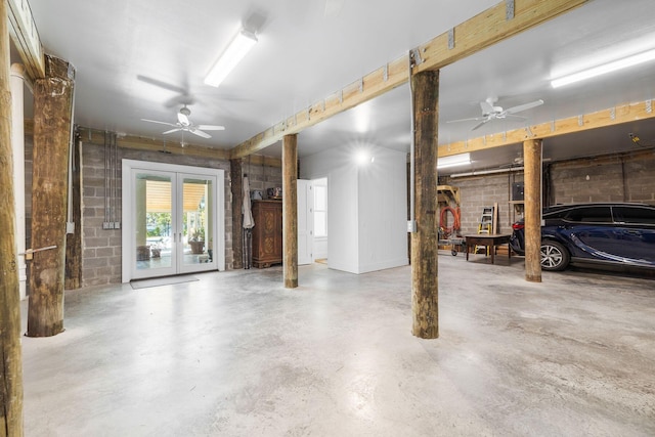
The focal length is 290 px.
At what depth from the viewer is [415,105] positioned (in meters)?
2.80

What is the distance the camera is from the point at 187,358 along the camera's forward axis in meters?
2.45

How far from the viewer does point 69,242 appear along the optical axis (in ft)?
15.9

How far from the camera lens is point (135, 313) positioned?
3617 millimetres

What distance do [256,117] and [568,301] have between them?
17.3ft

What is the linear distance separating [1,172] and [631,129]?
795cm

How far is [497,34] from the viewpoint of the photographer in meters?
2.18

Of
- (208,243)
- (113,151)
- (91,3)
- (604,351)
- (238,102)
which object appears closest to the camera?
(91,3)

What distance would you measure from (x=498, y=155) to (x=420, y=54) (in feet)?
18.5

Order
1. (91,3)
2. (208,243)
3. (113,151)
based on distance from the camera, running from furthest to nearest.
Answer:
(208,243) → (113,151) → (91,3)

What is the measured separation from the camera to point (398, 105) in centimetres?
414

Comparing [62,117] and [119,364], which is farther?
[62,117]

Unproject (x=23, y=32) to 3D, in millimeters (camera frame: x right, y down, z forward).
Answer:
(-2318, -1418, 2213)

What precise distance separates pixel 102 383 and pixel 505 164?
9683 millimetres

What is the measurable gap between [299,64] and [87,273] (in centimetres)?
512

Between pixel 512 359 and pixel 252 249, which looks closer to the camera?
pixel 512 359

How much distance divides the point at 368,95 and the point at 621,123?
4.03 meters

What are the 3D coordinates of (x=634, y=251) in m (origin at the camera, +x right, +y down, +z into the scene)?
(5.29, 0.57, 5.02)

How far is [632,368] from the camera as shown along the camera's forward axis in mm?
2264

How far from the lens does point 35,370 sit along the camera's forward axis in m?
2.26

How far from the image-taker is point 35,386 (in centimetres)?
205

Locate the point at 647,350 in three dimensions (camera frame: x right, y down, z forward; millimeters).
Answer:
(2824, 1166, 2566)

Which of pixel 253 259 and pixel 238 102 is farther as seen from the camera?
pixel 253 259
